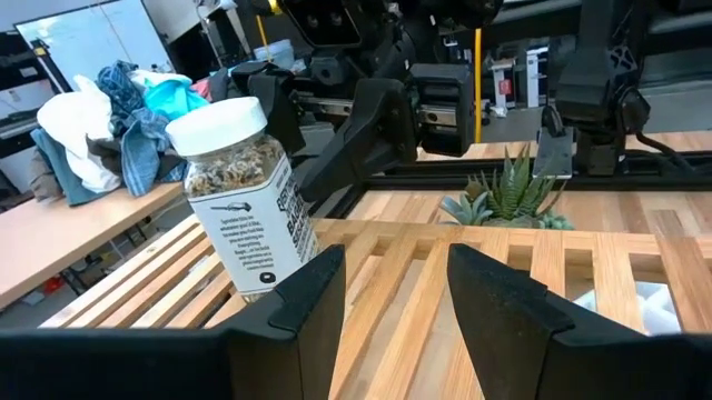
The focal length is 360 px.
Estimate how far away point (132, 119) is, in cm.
107.0
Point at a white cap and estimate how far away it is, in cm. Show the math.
Location: (224, 122)
Opposite edges: (172, 141), (261, 111)
Apparent size = √((261 − 172)² + (141 − 111)²) = 94 px
Actual size ≈ 4.2 cm
Depth = focal length × actual size / apparent size = 360 × 4.2 / 94 = 16.1 cm
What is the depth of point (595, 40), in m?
0.420
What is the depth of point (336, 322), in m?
0.088
